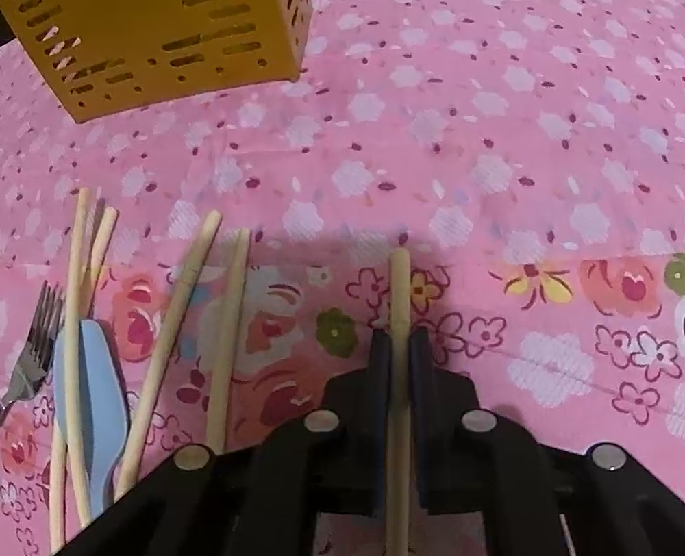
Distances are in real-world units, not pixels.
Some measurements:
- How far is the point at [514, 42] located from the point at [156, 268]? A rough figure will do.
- Around 20 cm.
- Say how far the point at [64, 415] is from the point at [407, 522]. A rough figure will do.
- My estimate is 13 cm.
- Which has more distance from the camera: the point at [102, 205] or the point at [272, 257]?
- The point at [102, 205], by depth.
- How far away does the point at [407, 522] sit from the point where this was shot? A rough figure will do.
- About 10 cm.
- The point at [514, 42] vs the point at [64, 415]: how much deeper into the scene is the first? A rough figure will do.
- Close to 5 cm.
